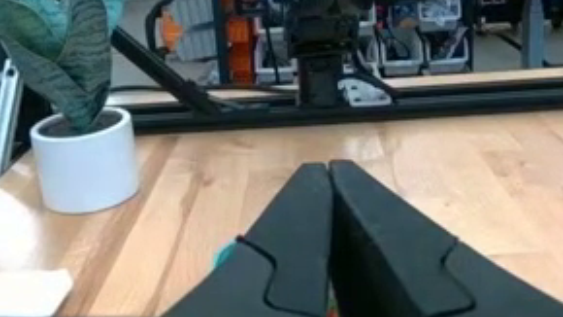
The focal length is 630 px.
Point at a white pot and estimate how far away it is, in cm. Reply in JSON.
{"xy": [86, 164], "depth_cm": 56.7}
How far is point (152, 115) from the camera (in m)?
0.792
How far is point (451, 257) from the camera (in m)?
0.070
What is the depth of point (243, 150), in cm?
69.8
